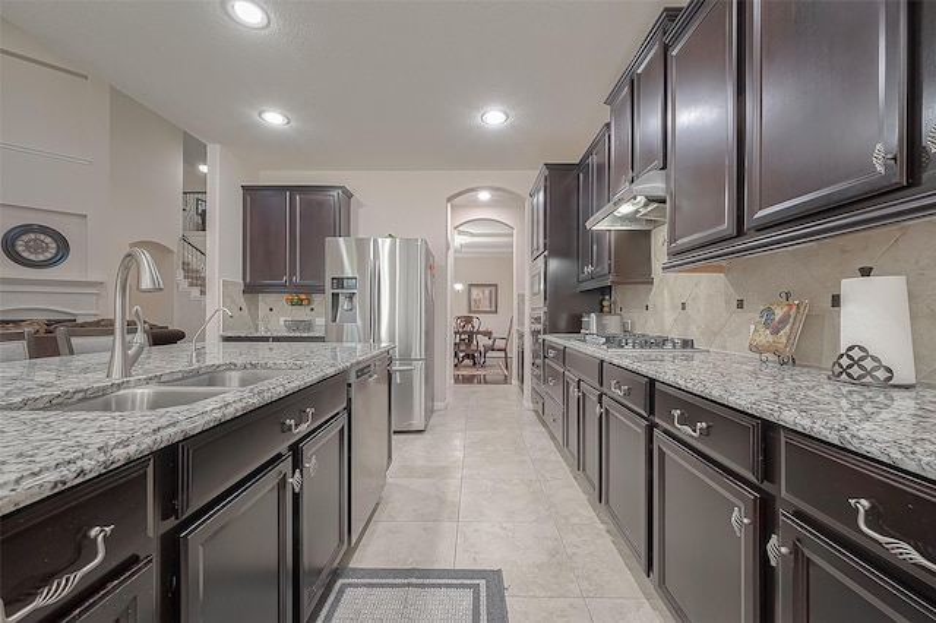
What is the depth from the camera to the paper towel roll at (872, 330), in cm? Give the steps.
Opposite edges: (889, 275), (889, 384)
Physical size across the view: about 28.8 cm
Apparent size = 384 - 275 = 109 px
Focal length: about 400 px
Distance from the camera = focal length * physical size / apparent size = 400 * 28.8 / 109 = 105.7 cm
